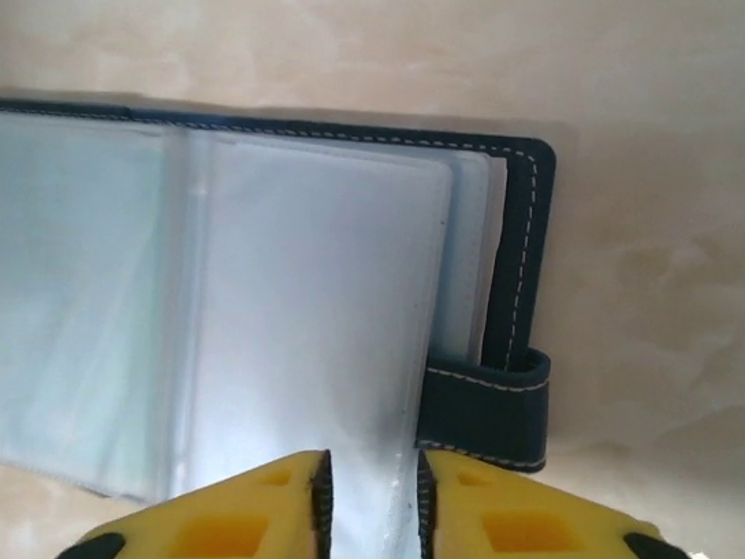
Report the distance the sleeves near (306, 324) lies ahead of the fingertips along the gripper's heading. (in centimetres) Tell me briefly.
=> The approach-axis offset between the TCP and the sleeves near (306, 324) is 3.1 centimetres.
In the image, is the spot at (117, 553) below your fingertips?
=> Yes.
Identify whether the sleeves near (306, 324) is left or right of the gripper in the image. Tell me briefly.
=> To grasp the sleeves near (306, 324), the jaws have to slide left.
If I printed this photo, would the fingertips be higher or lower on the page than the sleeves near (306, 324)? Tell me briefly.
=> The fingertips are lower in the photo.
